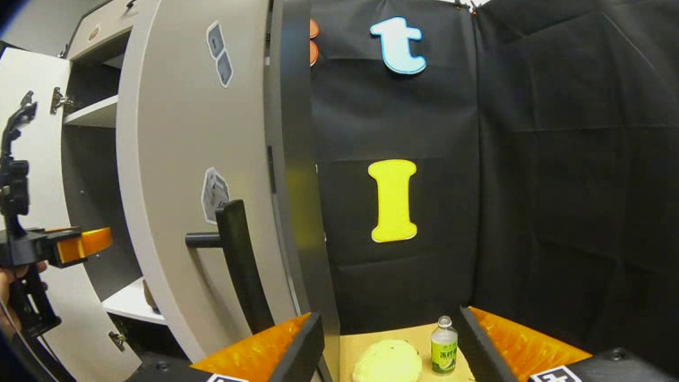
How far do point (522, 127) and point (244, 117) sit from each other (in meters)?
0.809

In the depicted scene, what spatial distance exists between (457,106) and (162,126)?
101.1 cm

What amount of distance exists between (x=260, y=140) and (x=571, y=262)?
0.794 metres

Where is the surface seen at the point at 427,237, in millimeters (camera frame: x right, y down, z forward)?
(319, 196, 1003)

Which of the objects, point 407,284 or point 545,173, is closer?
point 545,173

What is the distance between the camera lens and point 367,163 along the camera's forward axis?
961 millimetres

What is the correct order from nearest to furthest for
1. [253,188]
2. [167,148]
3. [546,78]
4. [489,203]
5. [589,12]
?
[167,148]
[253,188]
[589,12]
[546,78]
[489,203]

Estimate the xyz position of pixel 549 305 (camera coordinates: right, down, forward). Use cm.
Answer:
(60.7, 39.9, 62.3)

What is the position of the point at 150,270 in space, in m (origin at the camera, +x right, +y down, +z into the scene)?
(-0.101, 0.046, 0.122)

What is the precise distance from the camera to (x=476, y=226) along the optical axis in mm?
999

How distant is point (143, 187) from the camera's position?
117mm

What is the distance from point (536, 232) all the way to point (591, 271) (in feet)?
0.779

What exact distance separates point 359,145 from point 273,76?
2.095 feet

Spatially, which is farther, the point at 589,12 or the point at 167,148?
the point at 589,12

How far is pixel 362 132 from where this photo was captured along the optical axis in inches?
37.32

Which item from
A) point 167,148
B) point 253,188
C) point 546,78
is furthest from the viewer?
point 546,78

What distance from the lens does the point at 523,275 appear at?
2.456ft

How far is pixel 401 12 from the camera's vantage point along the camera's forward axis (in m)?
0.911

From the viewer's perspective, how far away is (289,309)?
346mm

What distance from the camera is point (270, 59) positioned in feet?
1.087

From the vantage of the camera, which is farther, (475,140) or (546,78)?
(475,140)

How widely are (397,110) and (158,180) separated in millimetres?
916

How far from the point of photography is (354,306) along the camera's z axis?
1.012m
